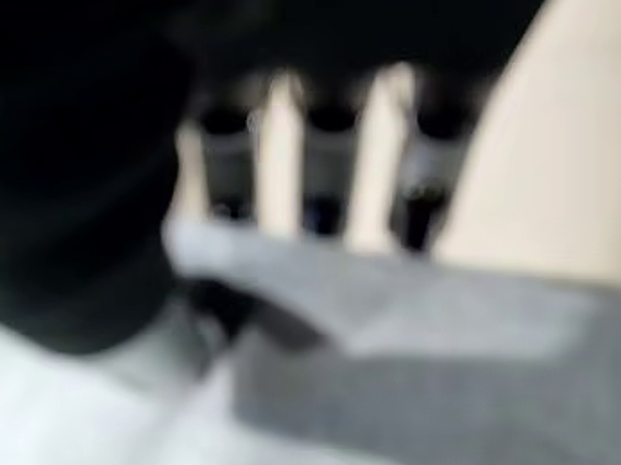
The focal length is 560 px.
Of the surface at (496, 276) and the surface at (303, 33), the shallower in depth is the surface at (303, 33).
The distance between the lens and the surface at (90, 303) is 67 millimetres.
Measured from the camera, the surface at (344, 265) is 114 millimetres away.
